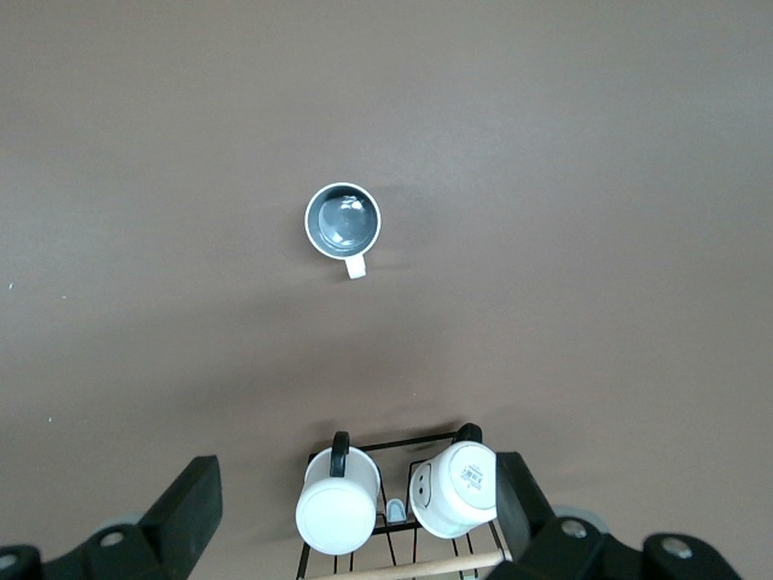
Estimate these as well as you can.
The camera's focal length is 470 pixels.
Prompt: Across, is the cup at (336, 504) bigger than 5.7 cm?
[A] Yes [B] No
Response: [A]

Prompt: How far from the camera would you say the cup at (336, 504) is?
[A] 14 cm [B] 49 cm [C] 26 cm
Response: [B]

